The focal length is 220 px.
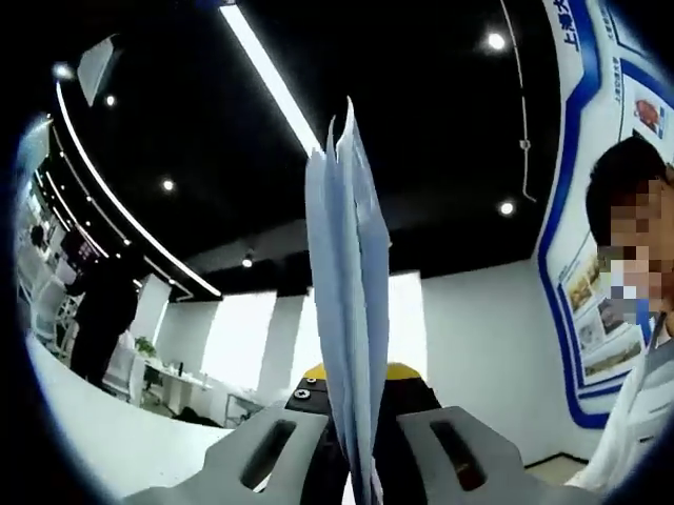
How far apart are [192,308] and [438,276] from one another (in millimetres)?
5827

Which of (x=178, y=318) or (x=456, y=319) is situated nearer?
(x=456, y=319)

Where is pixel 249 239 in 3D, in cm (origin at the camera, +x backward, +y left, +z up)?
(-288.0, 153.8, 19.6)

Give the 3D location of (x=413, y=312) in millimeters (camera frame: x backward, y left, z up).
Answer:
(-2606, -687, -736)

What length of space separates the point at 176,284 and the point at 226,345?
2.358m

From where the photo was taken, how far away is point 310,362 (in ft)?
8.756

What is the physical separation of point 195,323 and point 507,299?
241.37 inches

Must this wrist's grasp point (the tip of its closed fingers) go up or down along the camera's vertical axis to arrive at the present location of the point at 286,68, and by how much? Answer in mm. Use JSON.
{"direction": "up", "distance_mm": 1595}

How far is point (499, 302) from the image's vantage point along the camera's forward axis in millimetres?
2211

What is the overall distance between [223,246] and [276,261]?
935 millimetres

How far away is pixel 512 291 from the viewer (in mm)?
2208

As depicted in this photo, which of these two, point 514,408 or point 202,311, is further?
point 202,311

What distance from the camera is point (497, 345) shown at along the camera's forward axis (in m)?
1.931

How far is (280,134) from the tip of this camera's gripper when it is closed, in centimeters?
216.5

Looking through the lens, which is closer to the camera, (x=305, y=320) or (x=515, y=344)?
(x=515, y=344)

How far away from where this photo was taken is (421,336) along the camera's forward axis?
2377 millimetres

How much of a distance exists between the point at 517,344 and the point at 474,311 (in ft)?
2.257

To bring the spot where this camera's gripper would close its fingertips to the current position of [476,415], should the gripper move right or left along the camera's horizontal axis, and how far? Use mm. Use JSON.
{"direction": "right", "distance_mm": 1215}

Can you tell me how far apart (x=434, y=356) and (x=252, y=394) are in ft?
8.726

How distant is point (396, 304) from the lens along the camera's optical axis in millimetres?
2771

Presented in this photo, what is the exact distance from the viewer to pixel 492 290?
7.679 feet

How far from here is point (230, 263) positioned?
11.074ft

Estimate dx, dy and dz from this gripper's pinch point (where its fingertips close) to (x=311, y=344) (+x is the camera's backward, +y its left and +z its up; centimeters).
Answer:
(-271.5, 63.7, -121.3)

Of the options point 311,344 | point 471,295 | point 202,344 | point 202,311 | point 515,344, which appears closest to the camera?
point 515,344

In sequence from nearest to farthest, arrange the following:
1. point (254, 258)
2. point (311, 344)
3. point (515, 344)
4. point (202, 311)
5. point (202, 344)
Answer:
point (515, 344), point (311, 344), point (254, 258), point (202, 344), point (202, 311)

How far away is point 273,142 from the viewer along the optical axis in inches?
72.91

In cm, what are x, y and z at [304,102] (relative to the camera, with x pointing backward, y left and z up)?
(-155.6, 45.5, 130.2)
